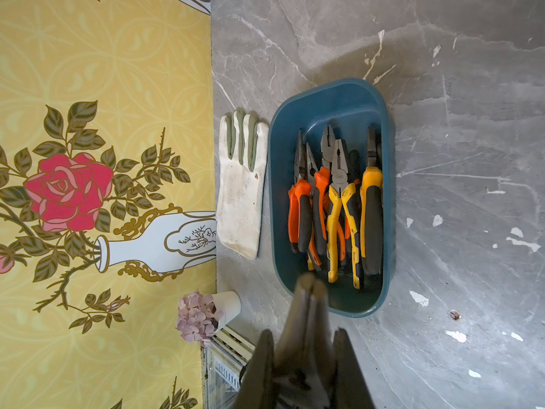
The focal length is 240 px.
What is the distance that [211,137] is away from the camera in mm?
612

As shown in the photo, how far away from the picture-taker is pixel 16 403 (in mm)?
425

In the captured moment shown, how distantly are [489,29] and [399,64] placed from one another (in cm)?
8.2

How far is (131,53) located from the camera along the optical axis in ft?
1.616

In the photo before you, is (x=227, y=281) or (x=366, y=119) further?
(x=227, y=281)

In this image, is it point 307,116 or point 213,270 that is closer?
point 307,116

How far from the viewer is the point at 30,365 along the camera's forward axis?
1.421 ft

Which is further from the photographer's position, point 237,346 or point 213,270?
point 213,270

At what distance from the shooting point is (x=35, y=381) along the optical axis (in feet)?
1.439

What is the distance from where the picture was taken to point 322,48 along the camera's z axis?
33.3 centimetres

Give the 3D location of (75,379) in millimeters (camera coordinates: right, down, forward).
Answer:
(-353, 295, 474)

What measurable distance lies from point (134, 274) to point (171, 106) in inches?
13.30

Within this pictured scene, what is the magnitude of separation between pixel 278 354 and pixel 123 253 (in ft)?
1.718

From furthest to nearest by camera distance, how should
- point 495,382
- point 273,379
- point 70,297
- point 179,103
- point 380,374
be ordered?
point 179,103, point 70,297, point 380,374, point 495,382, point 273,379

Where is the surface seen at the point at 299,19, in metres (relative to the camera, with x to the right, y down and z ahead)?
(0.042, -0.259, 0.360)

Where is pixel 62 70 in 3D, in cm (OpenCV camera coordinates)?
(-33.8, -20.4, 43.5)

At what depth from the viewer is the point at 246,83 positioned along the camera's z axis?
45.0cm

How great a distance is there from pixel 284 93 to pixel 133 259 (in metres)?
0.428

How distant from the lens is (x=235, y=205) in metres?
0.484

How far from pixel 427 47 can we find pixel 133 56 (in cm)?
51.1

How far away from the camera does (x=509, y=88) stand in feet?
0.651

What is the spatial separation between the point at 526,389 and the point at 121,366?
2.135 feet

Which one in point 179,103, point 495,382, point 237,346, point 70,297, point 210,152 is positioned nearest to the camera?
point 495,382
